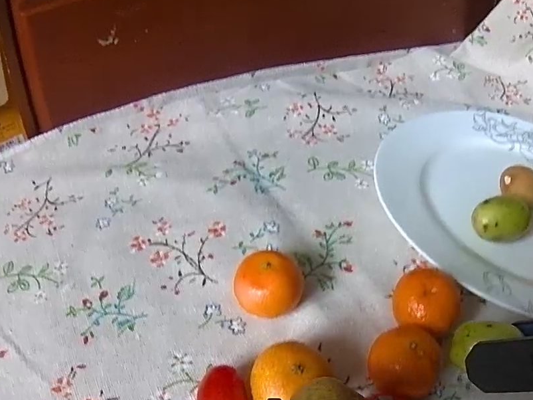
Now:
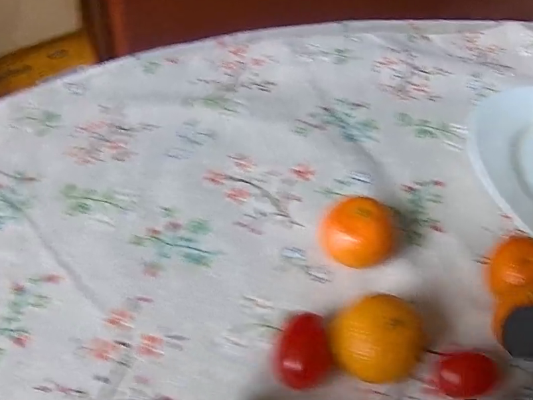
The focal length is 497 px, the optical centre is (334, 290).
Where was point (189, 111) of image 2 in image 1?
[110, 180]
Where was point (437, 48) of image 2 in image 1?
[347, 85]
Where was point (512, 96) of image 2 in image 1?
[419, 126]
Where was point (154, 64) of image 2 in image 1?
[77, 135]
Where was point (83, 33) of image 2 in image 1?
[13, 106]
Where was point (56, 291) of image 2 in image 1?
[4, 365]
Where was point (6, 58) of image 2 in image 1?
out of view
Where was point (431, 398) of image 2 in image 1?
out of view
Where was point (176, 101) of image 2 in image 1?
[98, 170]
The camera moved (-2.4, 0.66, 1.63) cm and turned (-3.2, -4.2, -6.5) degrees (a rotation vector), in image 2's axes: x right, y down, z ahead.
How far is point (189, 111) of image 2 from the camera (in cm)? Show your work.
In image 1: (110, 180)
Lens distortion: too large to triangulate
Depth ≈ 27.9 cm
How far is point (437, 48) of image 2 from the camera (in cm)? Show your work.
In image 1: (347, 85)
Lens distortion: too large to triangulate
Depth ≈ 36.2 cm
